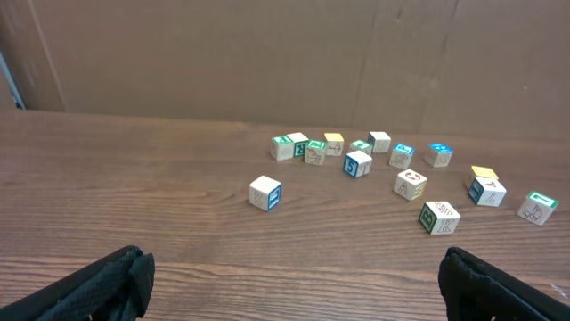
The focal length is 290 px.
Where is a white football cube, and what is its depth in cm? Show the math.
Position in the image: (487, 192)
Edge pixels: (485, 205), (488, 179)
Span in pixels = √((488 - 485)² + (205 - 179)²) = 26 px
Actual span ≈ 3.8 cm
Depth = focal length × actual span / span in pixels = 290 × 3.8 / 26 = 42.4 cm
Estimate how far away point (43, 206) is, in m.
0.35
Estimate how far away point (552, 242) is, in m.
0.36
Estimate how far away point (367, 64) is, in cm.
56.7
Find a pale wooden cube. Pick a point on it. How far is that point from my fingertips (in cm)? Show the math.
Where the fingertips would meet: at (282, 263), depth ≈ 9.5 cm
Pale wooden cube: at (539, 205), depth ≈ 37.8 cm
Ahead = object depth - fingertip depth = 37.8 - 9.5 = 28.3 cm
Right of the fingertips ≈ 33.5 cm
Down from the fingertips ≈ 2.5 cm
Distance = √(ahead² + right² + down²) = √(28.3² + 33.5² + 2.5²) = 43.9 cm
